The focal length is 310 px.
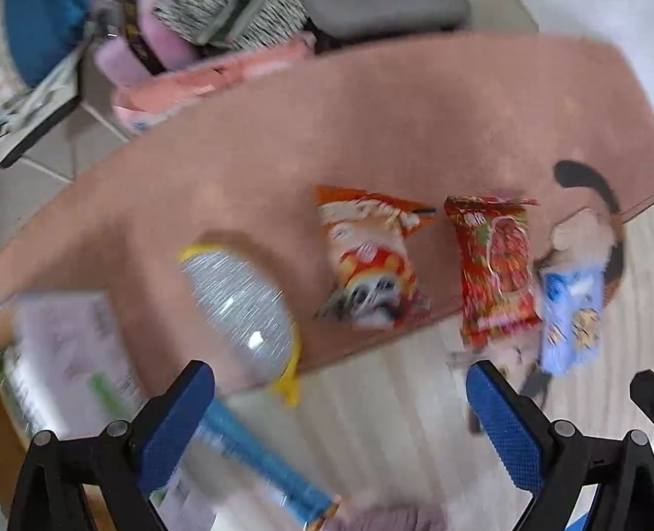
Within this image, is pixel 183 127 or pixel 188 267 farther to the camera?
pixel 183 127

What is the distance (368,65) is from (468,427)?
12.48 inches

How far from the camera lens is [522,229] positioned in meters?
0.195

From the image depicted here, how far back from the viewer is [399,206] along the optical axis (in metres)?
0.210

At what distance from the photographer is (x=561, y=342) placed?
19.6 centimetres

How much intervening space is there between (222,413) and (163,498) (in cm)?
10.0

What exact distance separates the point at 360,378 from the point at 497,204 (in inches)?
6.45

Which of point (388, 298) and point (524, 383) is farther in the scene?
point (524, 383)

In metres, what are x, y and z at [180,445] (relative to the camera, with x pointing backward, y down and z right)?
(-0.076, 0.055, -0.046)

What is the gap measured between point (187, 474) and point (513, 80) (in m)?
0.482

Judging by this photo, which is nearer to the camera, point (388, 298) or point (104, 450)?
point (104, 450)

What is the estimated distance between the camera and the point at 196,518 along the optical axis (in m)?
0.197

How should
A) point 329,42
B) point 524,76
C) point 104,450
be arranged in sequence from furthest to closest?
point 329,42 > point 524,76 > point 104,450

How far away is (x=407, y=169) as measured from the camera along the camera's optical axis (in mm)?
219

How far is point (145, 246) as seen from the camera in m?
0.218

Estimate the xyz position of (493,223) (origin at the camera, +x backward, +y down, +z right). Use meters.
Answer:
(-0.194, -0.030, 0.116)

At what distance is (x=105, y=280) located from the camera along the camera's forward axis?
218 mm

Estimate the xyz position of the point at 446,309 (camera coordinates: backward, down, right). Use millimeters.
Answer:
(-221, 33, 90)

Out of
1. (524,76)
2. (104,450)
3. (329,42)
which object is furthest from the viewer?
(329,42)

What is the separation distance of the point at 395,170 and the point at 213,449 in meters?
0.271

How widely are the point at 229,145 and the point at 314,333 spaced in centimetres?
15.5

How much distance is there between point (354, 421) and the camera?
22.1 cm

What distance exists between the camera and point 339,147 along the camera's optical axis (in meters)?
0.218
